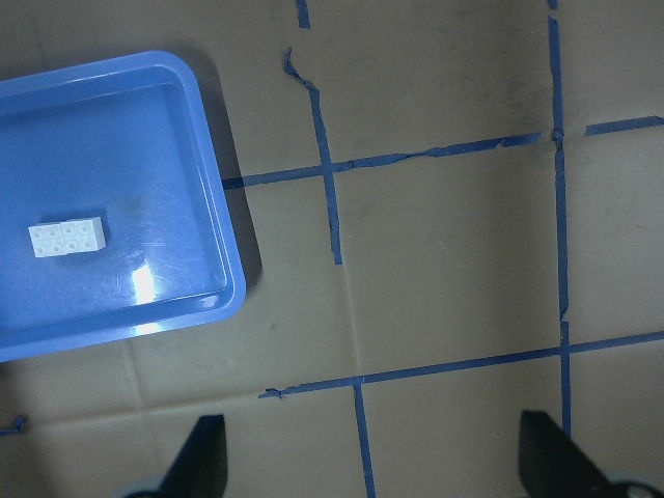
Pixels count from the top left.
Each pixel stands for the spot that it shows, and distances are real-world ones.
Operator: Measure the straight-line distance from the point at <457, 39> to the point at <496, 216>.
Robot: 0.180 m.
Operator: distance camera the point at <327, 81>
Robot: 0.472 m.
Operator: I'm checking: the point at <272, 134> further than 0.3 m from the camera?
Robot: Yes.
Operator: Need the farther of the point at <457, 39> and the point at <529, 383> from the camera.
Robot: The point at <529, 383>.
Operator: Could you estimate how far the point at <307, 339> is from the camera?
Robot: 0.535 m.
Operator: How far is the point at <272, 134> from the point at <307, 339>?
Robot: 0.224 m.
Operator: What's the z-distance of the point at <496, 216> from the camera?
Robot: 0.508 m.
